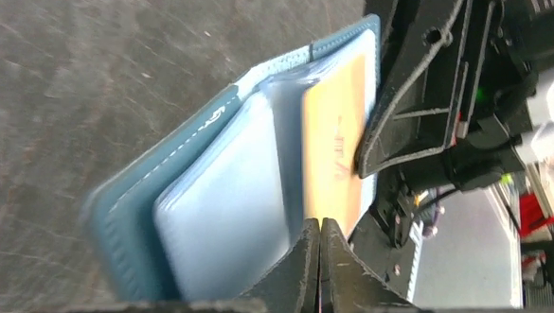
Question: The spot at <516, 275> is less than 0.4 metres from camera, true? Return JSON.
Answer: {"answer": false}

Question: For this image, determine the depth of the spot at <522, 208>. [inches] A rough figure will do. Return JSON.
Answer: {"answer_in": 55}

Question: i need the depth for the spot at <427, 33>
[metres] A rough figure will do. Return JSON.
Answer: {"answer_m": 0.20}

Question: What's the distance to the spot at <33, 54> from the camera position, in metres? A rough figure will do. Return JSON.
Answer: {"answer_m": 0.22}

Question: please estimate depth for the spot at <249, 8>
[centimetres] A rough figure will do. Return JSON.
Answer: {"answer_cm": 37}

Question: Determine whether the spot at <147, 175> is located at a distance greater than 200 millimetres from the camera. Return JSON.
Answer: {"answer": false}

